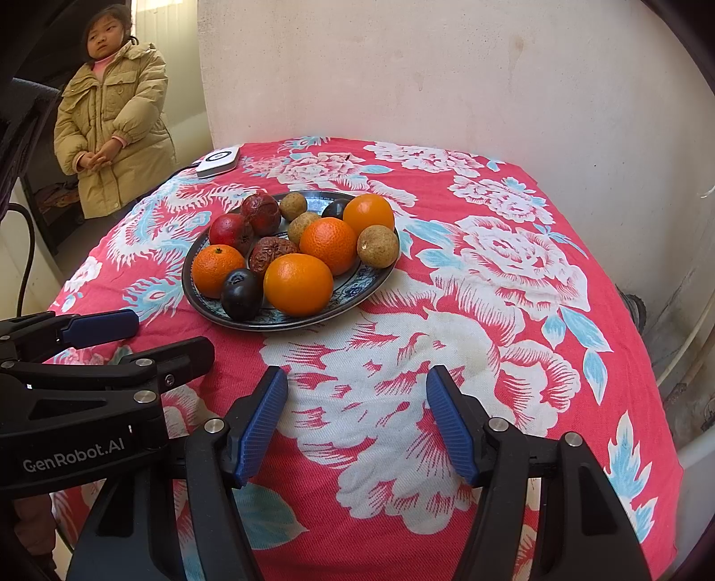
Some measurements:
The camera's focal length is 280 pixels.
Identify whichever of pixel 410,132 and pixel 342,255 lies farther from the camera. pixel 410,132
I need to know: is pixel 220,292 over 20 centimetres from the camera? No.
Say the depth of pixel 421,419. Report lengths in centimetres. 11.1
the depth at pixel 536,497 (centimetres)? 7.9
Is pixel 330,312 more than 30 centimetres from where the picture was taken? No.
